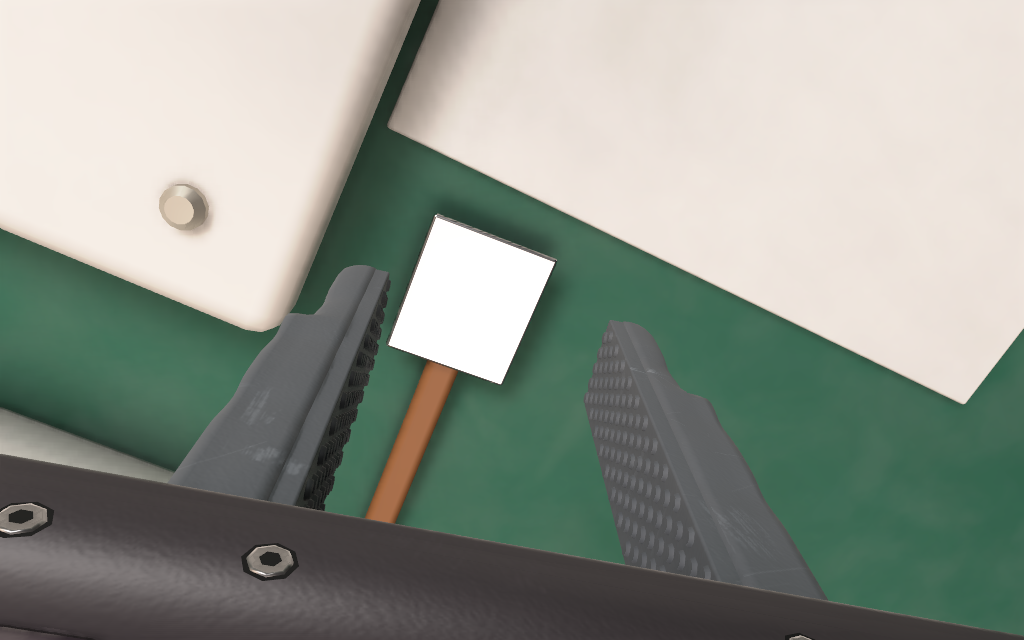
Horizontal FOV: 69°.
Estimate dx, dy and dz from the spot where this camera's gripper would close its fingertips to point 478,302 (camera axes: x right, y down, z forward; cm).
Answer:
(-0.8, -1.2, 11.6)

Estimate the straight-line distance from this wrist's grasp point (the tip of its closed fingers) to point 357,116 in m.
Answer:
0.114

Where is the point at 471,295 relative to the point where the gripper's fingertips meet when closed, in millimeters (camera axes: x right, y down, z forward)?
(-11, -15, 115)

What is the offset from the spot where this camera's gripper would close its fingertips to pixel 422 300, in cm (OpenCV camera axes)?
(-3.1, -1.3, 11.5)

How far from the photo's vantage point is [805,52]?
0.281m

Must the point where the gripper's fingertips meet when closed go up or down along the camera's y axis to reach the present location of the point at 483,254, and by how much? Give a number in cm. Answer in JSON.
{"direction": "up", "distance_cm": 3.0}

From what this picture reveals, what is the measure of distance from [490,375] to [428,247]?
0.060m

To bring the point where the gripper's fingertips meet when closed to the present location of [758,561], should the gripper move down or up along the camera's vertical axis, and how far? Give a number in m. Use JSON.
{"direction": "down", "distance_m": 0.028}

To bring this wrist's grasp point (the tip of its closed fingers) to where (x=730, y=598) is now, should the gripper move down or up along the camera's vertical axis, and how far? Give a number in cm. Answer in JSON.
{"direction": "down", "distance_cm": 2.3}

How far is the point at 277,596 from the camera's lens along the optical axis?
6.2cm

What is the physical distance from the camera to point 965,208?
304 mm

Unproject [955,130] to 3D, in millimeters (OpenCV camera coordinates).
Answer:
(173, -74, 293)

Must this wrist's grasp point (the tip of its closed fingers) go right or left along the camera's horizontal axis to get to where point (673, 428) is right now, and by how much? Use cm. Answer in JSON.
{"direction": "right", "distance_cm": 3.4}

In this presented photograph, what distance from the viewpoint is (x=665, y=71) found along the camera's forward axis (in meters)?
0.282

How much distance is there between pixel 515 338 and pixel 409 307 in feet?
0.147

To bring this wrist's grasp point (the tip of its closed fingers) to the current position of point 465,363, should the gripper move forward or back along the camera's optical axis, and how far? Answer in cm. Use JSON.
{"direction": "forward", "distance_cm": 12.6}

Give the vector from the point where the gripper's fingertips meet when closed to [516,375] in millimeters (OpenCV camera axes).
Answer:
(7, 19, 143)

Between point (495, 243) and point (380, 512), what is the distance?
13.8 centimetres

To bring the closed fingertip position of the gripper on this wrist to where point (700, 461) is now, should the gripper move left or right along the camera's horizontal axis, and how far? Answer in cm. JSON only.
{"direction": "right", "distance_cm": 3.6}

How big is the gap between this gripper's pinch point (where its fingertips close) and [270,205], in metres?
0.120
